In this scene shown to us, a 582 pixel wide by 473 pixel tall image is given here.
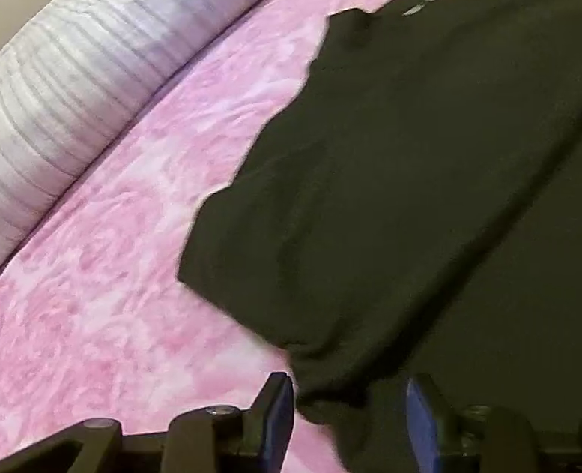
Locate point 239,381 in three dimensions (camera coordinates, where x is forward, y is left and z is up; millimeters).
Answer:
(258, 25, -68)

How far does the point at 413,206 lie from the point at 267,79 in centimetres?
24.1

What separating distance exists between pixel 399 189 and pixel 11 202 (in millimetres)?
443

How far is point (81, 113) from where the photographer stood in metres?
0.536

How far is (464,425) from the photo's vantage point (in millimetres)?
104

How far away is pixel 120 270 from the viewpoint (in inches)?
15.88

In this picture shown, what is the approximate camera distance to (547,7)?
28.6 centimetres

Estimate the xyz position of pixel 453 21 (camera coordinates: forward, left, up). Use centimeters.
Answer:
(33.2, -10.2, 14.0)

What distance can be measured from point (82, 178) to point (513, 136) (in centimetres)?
45.2

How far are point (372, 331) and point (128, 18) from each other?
1.502 ft

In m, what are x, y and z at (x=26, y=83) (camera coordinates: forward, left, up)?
(0.544, 0.289, 0.165)

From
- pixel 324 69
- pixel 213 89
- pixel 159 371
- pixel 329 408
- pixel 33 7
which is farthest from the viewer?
pixel 33 7

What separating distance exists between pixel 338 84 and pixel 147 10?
0.926ft

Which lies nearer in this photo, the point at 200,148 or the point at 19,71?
the point at 200,148

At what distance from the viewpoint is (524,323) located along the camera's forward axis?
0.599ft

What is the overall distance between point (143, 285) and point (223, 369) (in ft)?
0.415

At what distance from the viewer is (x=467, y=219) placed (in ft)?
0.739

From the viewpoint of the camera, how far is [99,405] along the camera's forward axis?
12.56 inches

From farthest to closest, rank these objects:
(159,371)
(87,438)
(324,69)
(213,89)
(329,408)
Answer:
(213,89) → (324,69) → (159,371) → (329,408) → (87,438)

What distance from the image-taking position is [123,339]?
0.345 metres

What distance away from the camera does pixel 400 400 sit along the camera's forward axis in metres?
0.197

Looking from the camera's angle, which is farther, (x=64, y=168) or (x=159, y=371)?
(x=64, y=168)

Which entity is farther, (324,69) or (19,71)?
(19,71)
